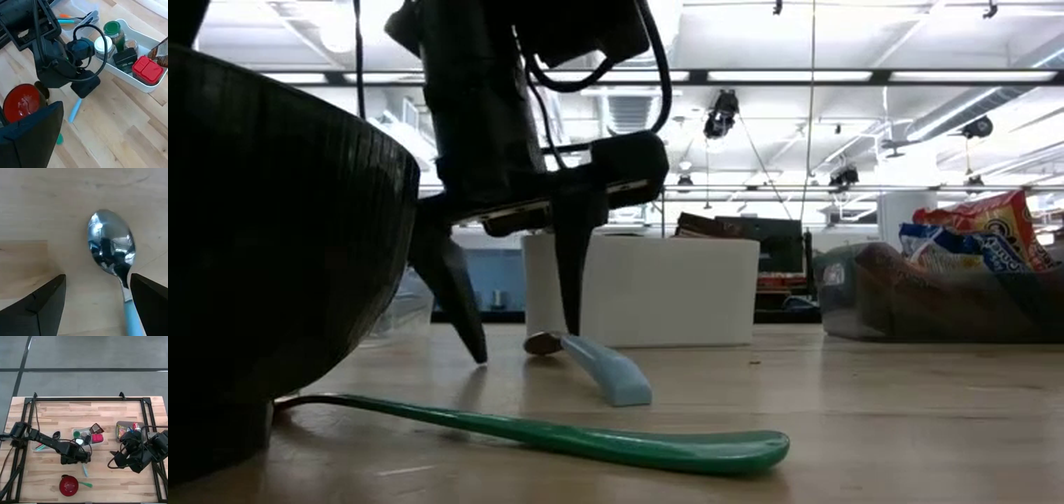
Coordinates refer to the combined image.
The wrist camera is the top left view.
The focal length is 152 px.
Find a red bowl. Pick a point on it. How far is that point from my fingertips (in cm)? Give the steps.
Where the fingertips would meet: pixel (121, 109), depth ≈ 10.9 cm
Red bowl: pixel (24, 101), depth ≈ 43.8 cm
Forward = object depth - fingertip depth = 43.8 - 10.9 = 32.9 cm
Right of the fingertips ≈ -25.1 cm
Down from the fingertips ≈ 3.5 cm
Distance = √(forward² + right² + down²) = √(32.9² + (-25.1)² + 3.5²) = 41.5 cm
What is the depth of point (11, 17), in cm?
23.2
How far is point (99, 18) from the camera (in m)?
0.542
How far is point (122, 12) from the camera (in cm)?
53.4
